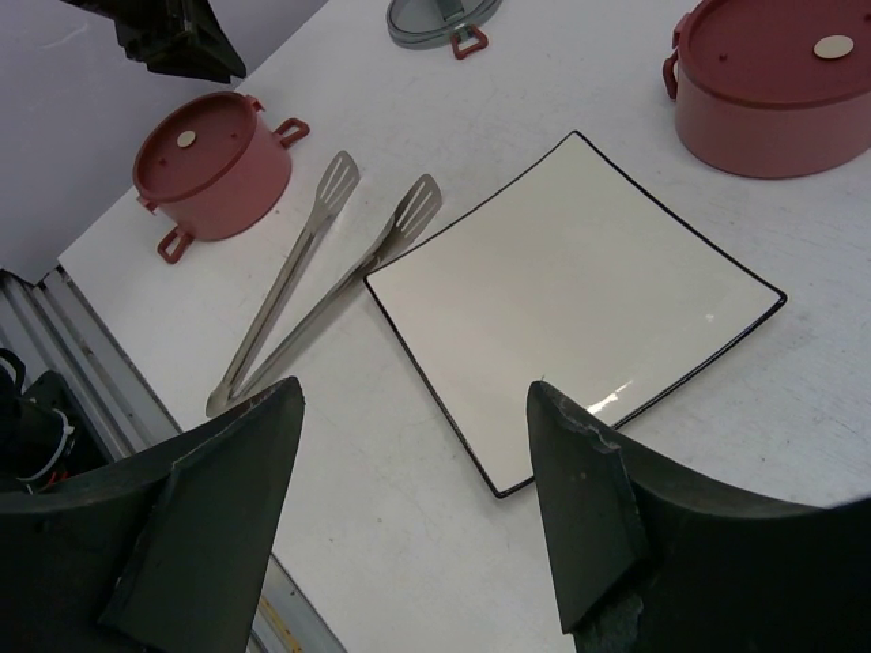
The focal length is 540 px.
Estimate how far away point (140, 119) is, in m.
0.69
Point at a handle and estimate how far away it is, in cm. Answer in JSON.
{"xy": [185, 238], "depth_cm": 57.6}
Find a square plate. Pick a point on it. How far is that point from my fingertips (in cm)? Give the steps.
Where the fingertips would meet: pixel (413, 394), depth ≈ 14.9 cm
Square plate: pixel (573, 285), depth ≈ 38.4 cm
Forward = object depth - fingertip depth = 38.4 - 14.9 = 23.5 cm
Right of the fingertips ≈ 10.6 cm
Down from the fingertips ≈ -5.2 cm
Straight-line distance = √(forward² + right² + down²) = √(23.5² + 10.6² + (-5.2)²) = 26.3 cm
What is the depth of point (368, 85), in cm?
61.1
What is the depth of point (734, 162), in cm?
38.6
